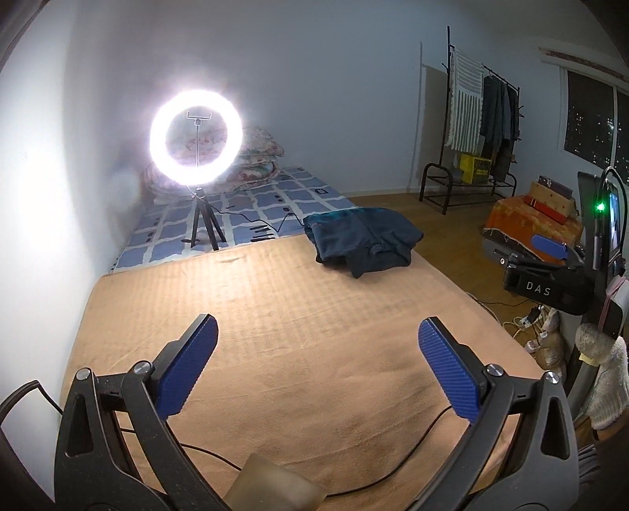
1. depth of the spot at pixel (x=369, y=434)
Tell me briefly.
From where the picture was taken, the spot at pixel (x=369, y=434) is about 0.27 m away.
2. From the camera, how far is the spot at pixel (x=295, y=140)? Tell me briefly.
The z-distance from the camera to the spot at pixel (x=295, y=140) is 1.68 m.
3. What's the distance from my viewpoint to the spot at pixel (x=119, y=136)? Tell me briefly.
The z-distance from the camera to the spot at pixel (x=119, y=136) is 0.71 m.
